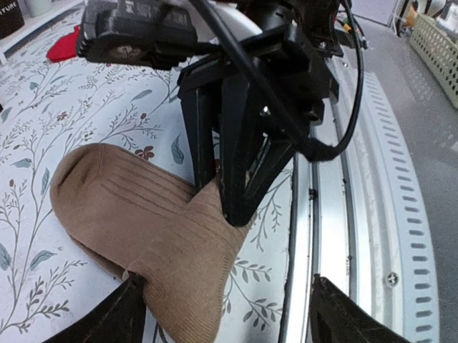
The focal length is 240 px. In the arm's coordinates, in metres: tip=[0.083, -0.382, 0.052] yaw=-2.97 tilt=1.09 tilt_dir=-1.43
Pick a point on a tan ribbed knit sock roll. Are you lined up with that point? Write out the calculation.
Tan ribbed knit sock roll: at (184, 264)
Where the gripper would land, going straight down: (224, 301)
Offset right in the picture: about -0.019 m
Offset up in the picture: about 0.012 m
Picture right, in the arm's axes = (cos(yaw), sin(yaw)) = (cos(-2.97), sin(-2.97)) = (-0.985, -0.171)
Picture up, in the arm's axes = (-sin(yaw), cos(yaw)) = (0.171, -0.985)
Move = offset right * picture right + offset up * picture up = -0.019 * (-0.985, -0.171) + 0.012 * (0.171, -0.985) = (0.021, -0.009) m
Goal = tip + move = (0.083, -0.382) + (0.021, -0.009) = (0.104, -0.391) m
Length of the move = sqrt(0.021^2 + (-0.009)^2) = 0.023 m
Lined up (within 0.02 m)? 0.023 >= 0.02, so no
